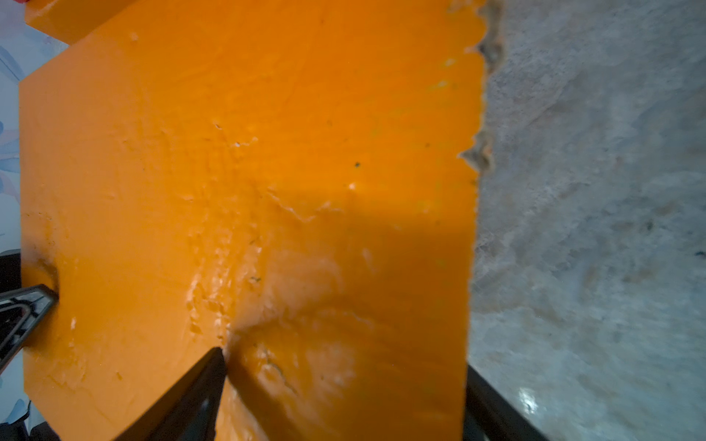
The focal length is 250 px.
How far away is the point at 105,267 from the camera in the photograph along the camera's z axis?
5.49 inches

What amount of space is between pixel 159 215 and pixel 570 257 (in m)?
0.221

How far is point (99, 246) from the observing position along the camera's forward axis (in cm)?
14.2

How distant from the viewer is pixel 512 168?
0.156m

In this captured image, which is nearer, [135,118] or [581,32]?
[135,118]

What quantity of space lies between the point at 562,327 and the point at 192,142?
21.5 cm

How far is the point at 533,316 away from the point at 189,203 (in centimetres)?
19.8

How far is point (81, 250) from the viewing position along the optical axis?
6.01 inches

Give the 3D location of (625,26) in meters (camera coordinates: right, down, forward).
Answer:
(0.155, -0.097, 0.134)

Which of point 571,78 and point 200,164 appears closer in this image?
point 200,164

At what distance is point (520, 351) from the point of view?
0.155 metres

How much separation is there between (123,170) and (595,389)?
280 millimetres

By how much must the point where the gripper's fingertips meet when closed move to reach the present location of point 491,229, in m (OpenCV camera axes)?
(0.100, -0.046, 0.066)

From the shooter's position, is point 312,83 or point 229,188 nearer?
point 312,83

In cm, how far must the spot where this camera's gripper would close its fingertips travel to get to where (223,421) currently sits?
6.3

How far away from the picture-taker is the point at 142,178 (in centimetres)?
11.9

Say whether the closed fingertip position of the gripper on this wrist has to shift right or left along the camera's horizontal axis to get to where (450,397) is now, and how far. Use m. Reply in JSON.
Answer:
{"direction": "right", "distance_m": 0.035}

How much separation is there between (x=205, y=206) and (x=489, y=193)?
165 mm

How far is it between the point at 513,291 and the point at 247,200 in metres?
0.166

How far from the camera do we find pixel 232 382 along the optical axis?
0.365 ft

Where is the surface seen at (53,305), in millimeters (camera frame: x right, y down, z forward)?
(-179, 50, 156)

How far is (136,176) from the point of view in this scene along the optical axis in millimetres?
121

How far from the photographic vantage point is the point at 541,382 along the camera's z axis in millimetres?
151

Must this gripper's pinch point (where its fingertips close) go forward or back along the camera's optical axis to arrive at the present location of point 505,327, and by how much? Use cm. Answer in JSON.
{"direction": "forward", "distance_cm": 6.3}

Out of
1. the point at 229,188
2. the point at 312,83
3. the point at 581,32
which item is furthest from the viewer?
the point at 581,32

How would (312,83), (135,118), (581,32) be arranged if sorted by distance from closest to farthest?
(312,83) < (135,118) < (581,32)

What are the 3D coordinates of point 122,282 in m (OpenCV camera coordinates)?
(-0.115, 0.031, 0.132)
